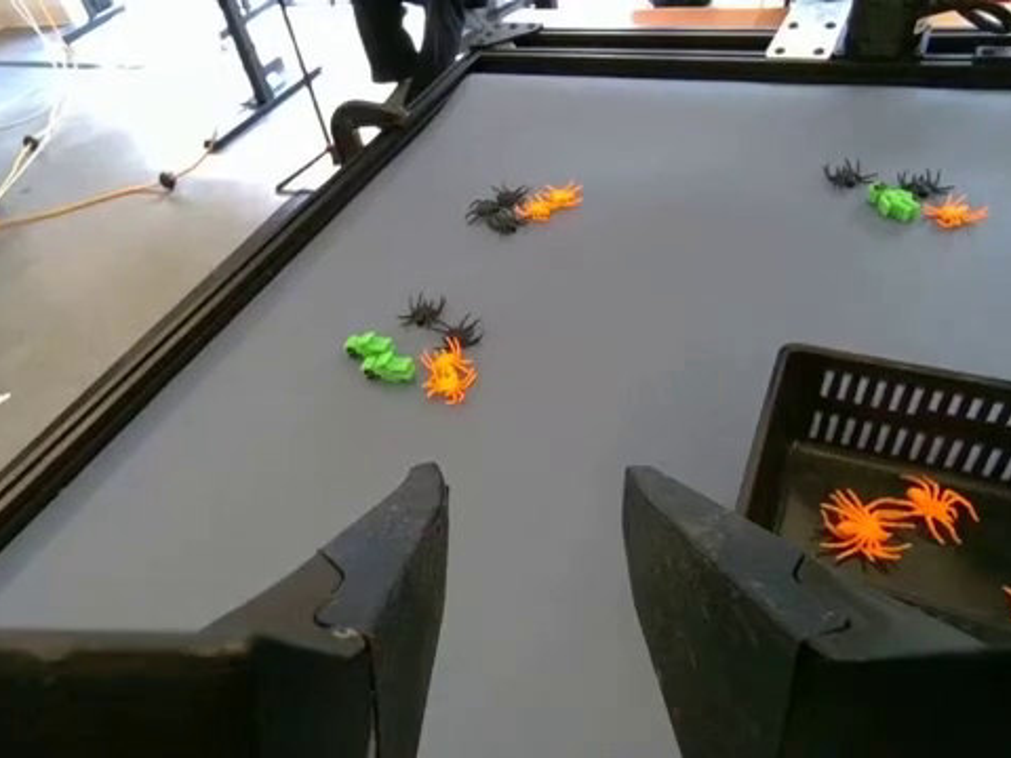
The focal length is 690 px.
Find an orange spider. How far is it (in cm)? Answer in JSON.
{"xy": [862, 525], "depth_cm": 28.9}
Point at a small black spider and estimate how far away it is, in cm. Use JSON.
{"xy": [843, 177], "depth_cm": 47.0}
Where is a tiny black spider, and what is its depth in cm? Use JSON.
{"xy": [923, 186], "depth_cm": 44.7}
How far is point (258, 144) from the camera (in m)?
2.764
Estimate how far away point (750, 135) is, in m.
0.532
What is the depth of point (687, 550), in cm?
7.8
